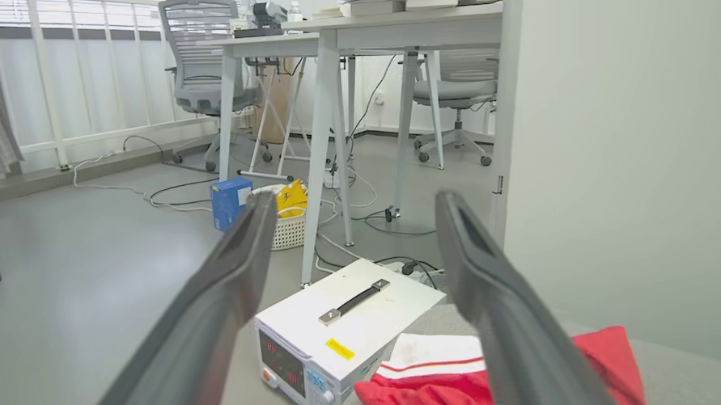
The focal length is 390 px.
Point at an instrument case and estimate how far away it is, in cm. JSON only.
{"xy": [349, 318], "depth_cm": 79.5}
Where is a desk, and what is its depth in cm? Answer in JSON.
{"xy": [389, 23], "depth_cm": 87.4}
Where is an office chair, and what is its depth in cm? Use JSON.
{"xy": [197, 35], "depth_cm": 227.6}
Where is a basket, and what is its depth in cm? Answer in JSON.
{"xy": [290, 227], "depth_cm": 144.2}
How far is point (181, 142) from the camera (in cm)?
299.6
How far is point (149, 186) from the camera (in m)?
2.31
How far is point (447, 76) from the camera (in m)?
2.62
